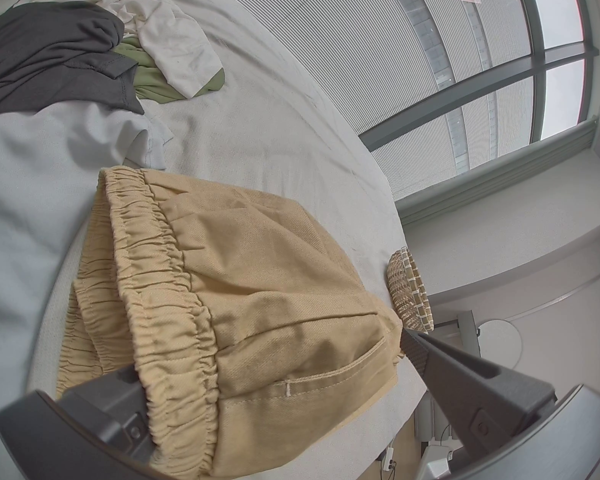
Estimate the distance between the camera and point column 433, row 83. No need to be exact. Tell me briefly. Looks like 908 millimetres.
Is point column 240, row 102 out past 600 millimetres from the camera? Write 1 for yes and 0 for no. 0
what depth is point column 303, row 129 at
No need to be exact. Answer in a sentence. I'd estimate 438 millimetres.
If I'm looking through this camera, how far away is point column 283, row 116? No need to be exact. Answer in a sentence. The depth is 381 millimetres.
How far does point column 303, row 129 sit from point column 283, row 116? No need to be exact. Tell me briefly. About 73 millimetres apart.
